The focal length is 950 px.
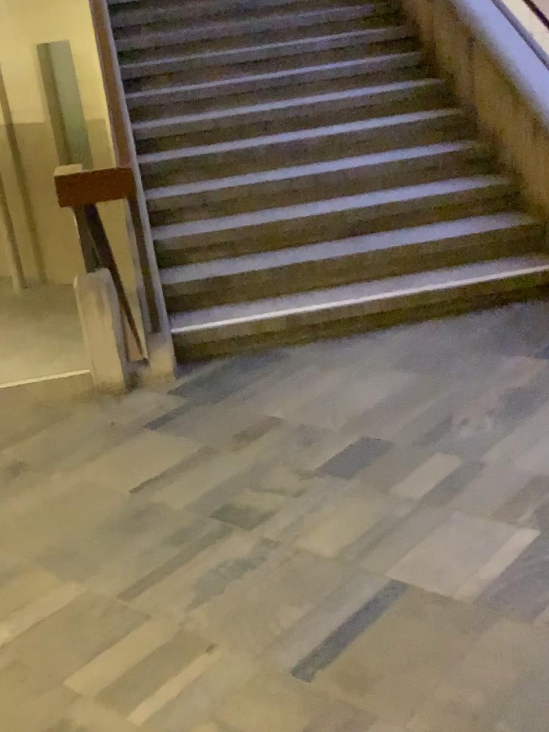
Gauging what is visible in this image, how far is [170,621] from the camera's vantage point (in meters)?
2.47

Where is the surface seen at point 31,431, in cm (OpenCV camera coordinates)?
(-99, 27, 384)

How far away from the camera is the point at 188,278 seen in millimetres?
4686

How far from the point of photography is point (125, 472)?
3.35 meters

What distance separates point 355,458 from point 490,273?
1.74m

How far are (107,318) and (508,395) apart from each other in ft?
5.66

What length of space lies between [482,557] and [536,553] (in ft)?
0.47

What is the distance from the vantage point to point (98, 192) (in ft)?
13.0

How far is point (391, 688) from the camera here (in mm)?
2113

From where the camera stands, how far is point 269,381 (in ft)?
13.3

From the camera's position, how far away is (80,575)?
2723 mm

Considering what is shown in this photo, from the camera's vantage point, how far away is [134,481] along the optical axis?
327 centimetres

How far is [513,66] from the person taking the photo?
4.96 meters

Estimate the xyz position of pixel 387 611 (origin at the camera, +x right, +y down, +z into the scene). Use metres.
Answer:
(0.28, 0.62, 2.39)

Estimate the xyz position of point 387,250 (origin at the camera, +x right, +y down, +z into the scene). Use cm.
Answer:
(56, -57, 476)

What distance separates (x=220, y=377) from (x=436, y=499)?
4.93 ft
